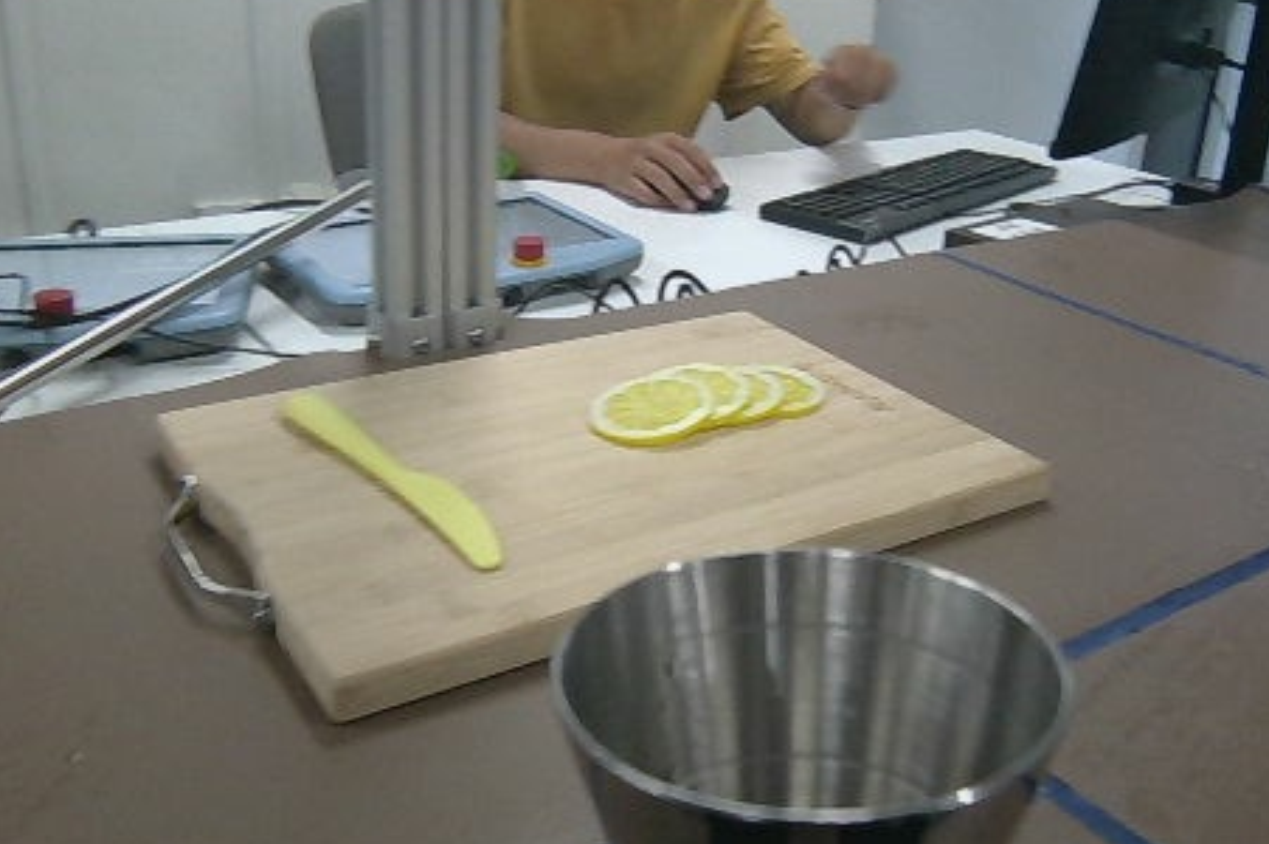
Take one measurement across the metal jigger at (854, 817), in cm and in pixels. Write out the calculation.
Physical size ≈ 5.7 cm
Endpoints: (600, 817), (1019, 817)
Size in pixels = 1019 - 600 = 419 px
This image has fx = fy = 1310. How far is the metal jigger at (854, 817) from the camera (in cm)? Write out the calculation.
Depth = focal length · physical size / size in pixels = 1310 · 5.7 / 419 = 17.8 cm
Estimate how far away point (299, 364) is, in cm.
68.0
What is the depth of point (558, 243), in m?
1.148
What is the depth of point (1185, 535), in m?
0.565
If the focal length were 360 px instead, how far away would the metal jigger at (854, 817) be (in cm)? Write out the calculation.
Depth = focal length · physical size / size in pixels = 360 · 5.7 / 419 = 4.9 cm
